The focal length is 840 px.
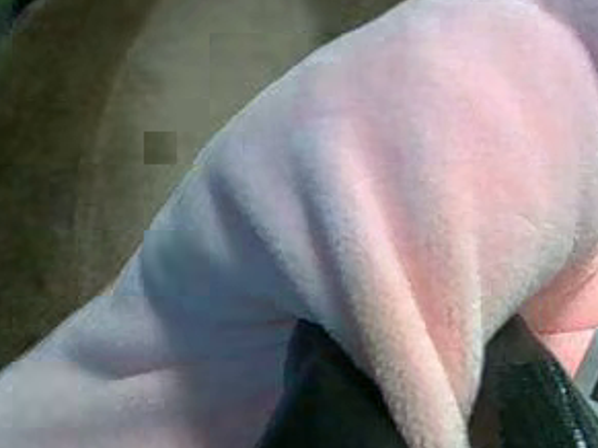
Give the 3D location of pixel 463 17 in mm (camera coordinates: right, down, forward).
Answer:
(18, -23, 93)

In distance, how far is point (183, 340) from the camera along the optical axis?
0.386 feet

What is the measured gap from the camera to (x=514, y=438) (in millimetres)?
65

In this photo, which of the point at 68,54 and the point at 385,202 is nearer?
the point at 385,202

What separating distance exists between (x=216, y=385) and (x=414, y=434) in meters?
0.048

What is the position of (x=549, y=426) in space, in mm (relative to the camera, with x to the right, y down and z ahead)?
(20, 16, 66)

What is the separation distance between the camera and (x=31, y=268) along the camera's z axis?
19.24 inches

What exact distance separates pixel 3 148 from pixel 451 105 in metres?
0.466

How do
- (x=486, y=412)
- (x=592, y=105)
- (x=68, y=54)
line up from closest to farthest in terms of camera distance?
(x=486, y=412), (x=592, y=105), (x=68, y=54)

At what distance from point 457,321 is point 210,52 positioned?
21.37 inches

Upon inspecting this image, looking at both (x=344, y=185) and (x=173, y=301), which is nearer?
(x=344, y=185)

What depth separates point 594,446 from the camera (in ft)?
0.215

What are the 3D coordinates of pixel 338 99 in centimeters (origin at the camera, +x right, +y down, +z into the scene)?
(0.4, -1.4, 9.2)

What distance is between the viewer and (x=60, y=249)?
49.1 cm

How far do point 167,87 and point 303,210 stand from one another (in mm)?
484

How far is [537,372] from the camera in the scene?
0.230 feet

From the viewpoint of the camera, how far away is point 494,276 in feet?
0.254

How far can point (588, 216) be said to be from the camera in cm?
8.6

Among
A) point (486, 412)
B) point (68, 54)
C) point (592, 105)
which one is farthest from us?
point (68, 54)

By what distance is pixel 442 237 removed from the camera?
0.077 meters

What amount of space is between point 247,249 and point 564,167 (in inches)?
1.40

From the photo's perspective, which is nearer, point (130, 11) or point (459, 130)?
point (459, 130)
